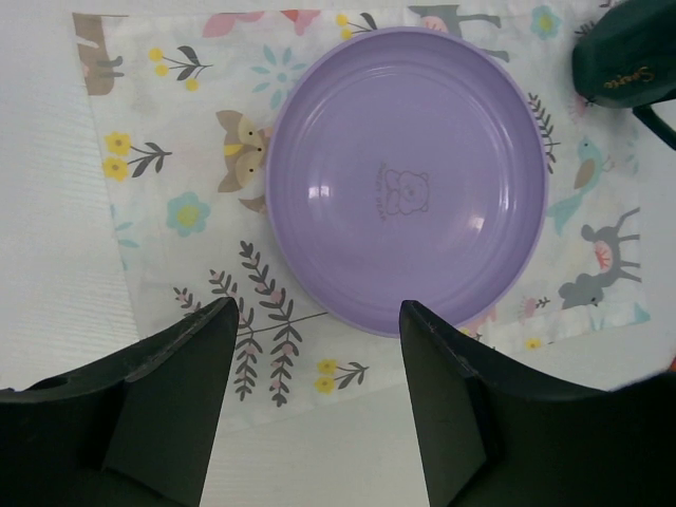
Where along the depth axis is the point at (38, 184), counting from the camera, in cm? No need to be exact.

Maybe 23 cm.

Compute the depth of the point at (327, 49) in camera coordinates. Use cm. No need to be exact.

Looks like 27 cm.

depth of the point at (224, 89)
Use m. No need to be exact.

0.25 m from the camera.

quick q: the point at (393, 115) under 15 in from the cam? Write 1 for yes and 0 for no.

1

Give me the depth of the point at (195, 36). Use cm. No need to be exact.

I'd estimate 24 cm.

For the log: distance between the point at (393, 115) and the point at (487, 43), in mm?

~92 mm

